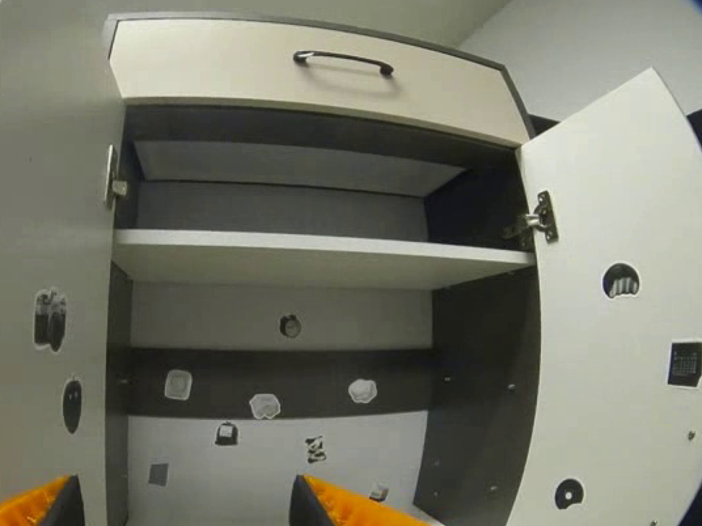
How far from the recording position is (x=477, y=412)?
512mm

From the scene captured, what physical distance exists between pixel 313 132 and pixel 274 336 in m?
0.330

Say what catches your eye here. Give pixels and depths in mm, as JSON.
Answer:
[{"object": "shoe cabinet", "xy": [294, 257], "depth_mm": 371}]

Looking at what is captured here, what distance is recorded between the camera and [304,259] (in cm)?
38.8

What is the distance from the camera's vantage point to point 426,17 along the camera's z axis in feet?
5.253

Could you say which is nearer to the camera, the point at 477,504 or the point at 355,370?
the point at 477,504

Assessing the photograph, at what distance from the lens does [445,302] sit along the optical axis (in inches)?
25.11

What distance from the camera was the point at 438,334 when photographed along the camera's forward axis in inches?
25.62

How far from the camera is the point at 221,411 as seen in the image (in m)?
0.537

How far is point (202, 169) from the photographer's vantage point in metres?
0.510

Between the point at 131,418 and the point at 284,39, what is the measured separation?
0.581m

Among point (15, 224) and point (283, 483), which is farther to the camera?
point (283, 483)

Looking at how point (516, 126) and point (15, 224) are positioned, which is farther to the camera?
point (516, 126)

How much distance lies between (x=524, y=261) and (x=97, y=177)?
16.41 inches

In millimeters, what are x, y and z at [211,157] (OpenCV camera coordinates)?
(-160, -148, 473)

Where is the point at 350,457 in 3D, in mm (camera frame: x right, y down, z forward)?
(20, 330, 583)

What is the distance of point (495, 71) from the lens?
1.586 feet

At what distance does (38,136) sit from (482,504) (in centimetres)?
59.0
